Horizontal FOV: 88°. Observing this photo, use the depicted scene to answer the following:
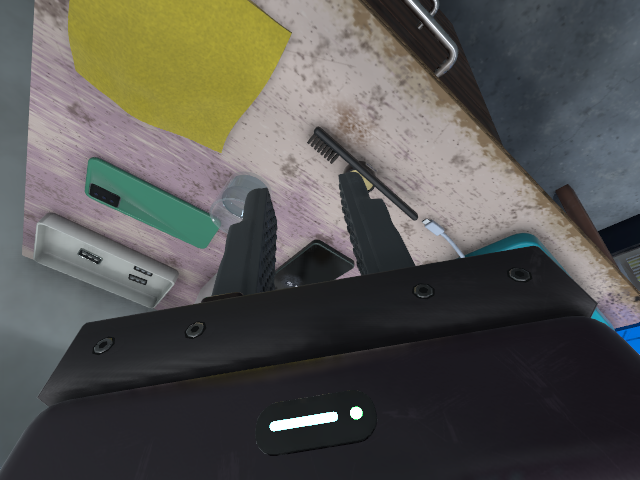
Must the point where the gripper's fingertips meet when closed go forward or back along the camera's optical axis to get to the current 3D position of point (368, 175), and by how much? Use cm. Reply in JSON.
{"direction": "forward", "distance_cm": 16.5}

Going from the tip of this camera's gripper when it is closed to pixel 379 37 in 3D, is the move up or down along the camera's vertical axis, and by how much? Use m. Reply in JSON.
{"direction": "up", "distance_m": 0.137}

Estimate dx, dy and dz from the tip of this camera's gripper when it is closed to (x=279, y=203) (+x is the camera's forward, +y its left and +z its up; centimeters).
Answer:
(24.3, 4.3, 2.4)

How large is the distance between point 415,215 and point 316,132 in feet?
0.43

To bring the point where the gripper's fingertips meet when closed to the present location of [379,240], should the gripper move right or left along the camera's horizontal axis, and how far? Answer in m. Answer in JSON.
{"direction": "right", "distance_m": 0.026}

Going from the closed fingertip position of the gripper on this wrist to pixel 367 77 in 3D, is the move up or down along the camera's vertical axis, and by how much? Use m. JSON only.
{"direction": "up", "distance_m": 0.118}

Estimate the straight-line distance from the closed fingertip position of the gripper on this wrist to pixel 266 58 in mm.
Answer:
179

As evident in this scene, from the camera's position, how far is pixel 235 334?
0.07 metres

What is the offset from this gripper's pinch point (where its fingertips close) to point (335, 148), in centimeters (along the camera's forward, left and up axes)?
(15.6, -2.2, 6.8)

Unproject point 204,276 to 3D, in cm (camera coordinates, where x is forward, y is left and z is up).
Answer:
(55.4, 19.3, -6.1)

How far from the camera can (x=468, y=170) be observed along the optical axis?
1.103ft

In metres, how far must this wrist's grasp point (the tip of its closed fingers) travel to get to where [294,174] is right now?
0.21

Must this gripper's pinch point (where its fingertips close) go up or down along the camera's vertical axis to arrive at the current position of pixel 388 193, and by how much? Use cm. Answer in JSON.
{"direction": "up", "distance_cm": 2.7}

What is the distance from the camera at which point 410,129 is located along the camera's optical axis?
0.31m

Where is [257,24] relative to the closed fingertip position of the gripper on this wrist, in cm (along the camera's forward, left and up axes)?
(9.7, 4.2, 14.8)

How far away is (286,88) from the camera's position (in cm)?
29.7

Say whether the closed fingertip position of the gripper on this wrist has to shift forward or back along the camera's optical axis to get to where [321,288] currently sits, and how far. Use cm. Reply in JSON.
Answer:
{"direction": "back", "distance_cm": 8.5}

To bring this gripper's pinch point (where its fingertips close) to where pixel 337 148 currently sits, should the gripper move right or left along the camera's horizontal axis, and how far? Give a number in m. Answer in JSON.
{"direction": "right", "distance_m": 0.023}
